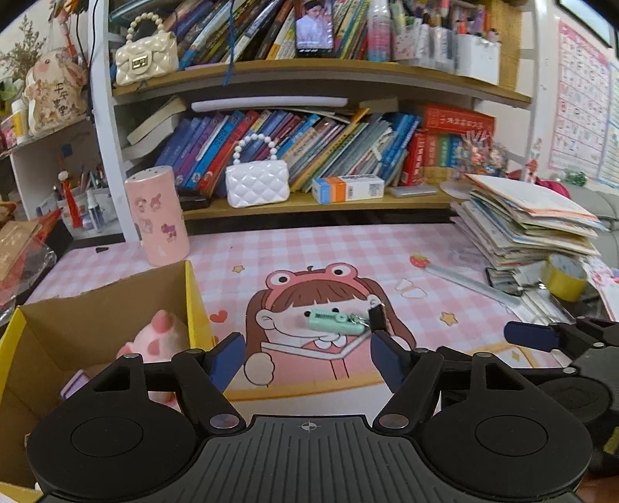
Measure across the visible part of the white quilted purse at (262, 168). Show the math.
True span ~ 12.2 cm
Edges: (225, 173), (287, 166)
Span in the image = sqrt((287 - 225)**2 + (173 - 166)**2) = 62 px
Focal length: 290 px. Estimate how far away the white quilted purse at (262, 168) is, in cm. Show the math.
Depth = focal length * true span / span in the image = 290 * 12.2 / 62 = 57.1 cm
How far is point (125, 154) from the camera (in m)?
0.48
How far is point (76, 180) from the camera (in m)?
0.61
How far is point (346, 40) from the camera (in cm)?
44.8
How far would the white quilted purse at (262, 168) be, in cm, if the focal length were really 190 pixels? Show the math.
Depth = focal length * true span / span in the image = 190 * 12.2 / 62 = 37.4 cm
